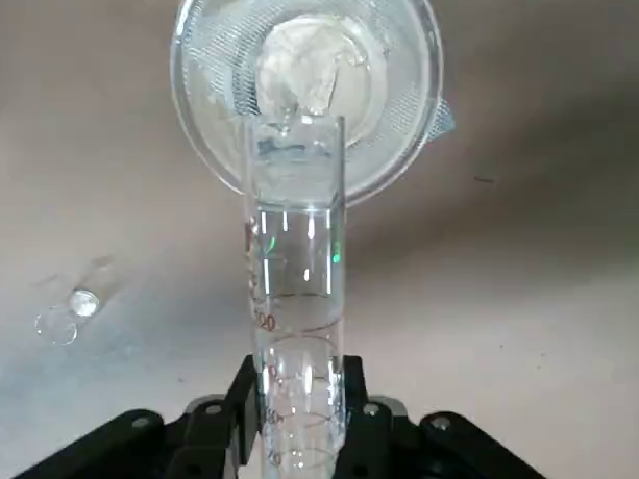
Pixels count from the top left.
The point at [338, 130] has a depth from the camera of 126 millimeters.
The point at [287, 454] has a depth from the camera of 137 millimeters.
The point at [498, 130] has a depth from the camera of 381 millimeters.
The point at [516, 13] has a depth from the camera of 350 millimeters.
The point at [320, 344] has a depth from the camera of 134 millimeters.
The point at [38, 26] has a depth from the camera of 351 millimeters.
The point at [406, 379] is at a depth of 470 millimeters.
